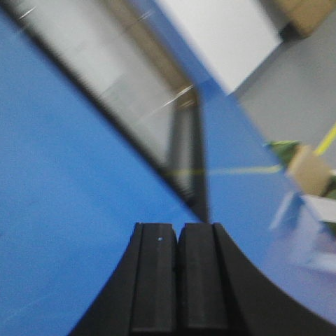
1. The spot at [121, 298] — depth?
a: 5 centimeters
b: 8 centimeters
b
2. The spot at [165, 243] — depth?
a: 6 centimeters
b: 10 centimeters
c: 4 centimeters
b
3. The spot at [200, 238] — depth?
a: 10 centimeters
b: 19 centimeters
c: 5 centimeters
a
4. The spot at [57, 240] — depth?
a: 35 centimeters
b: 57 centimeters
c: 13 centimeters
d: 22 centimeters
d
5. The spot at [192, 256] — depth?
a: 9 centimeters
b: 5 centimeters
a
6. The spot at [101, 280] — depth?
a: 11 centimeters
b: 23 centimeters
c: 6 centimeters
d: 3 centimeters
b
7. Could you estimate how far the spot at [192, 273] is from the camera?
a: 1 centimeter
b: 9 centimeters
c: 4 centimeters
d: 2 centimeters
b
